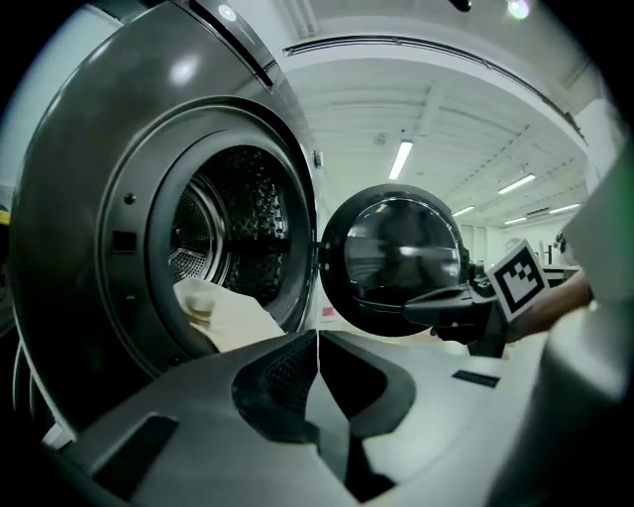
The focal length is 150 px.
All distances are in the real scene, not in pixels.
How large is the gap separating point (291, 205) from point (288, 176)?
110 millimetres

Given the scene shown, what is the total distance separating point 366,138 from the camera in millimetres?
2255

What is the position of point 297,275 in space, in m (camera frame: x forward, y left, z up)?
(0.447, 0.054, -0.055)

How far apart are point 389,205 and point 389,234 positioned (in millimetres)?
84

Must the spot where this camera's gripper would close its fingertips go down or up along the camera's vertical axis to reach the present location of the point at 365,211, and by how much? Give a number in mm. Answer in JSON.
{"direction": "up", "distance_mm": 185}

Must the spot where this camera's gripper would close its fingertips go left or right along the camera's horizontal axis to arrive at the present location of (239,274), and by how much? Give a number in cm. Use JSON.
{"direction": "left", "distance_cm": 35.1}

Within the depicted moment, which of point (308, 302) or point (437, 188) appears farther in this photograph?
point (437, 188)

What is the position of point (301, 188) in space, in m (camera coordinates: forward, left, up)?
(0.369, 0.036, 0.180)

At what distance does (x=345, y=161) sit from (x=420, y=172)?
1.94m

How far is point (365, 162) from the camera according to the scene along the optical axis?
10.001 ft

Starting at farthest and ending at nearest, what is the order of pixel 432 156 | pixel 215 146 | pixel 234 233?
pixel 432 156, pixel 234 233, pixel 215 146

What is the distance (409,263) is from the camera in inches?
14.55

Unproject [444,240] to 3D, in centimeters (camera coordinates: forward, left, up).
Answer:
(34.4, -36.2, 5.0)

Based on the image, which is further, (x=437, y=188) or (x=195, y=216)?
(x=437, y=188)

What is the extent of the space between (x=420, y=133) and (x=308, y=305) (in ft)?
9.87

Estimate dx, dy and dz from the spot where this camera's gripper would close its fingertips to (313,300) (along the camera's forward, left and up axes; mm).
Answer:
(369, 15, -87)

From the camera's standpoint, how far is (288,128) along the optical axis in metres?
0.23

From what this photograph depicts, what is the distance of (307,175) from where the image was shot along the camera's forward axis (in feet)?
1.19

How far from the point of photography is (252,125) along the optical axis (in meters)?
0.16

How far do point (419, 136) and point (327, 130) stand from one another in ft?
5.11

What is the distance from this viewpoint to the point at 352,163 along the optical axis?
316.4 cm

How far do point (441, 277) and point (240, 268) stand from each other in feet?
2.47

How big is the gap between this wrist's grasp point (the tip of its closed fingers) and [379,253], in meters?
0.33

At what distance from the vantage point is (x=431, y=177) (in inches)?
121.42

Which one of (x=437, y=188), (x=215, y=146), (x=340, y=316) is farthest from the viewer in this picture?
(x=437, y=188)

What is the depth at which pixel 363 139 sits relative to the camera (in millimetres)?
2299

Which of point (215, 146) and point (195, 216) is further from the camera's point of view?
point (195, 216)
